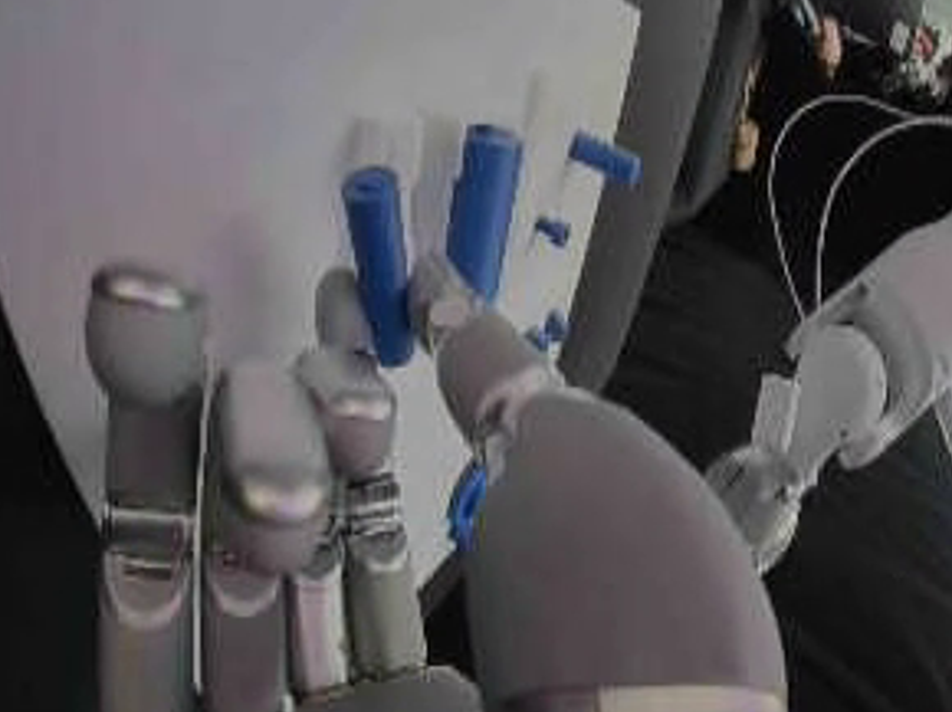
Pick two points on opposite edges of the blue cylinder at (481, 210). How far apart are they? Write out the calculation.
Actual size ≈ 2.3 cm
Opposite edges: (451, 205), (509, 216)
Size in pixels = √((509 - 451)² + (216 - 205)²) = 59 px
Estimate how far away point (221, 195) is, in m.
0.106
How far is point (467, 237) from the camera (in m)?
0.166
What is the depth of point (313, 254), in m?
0.141
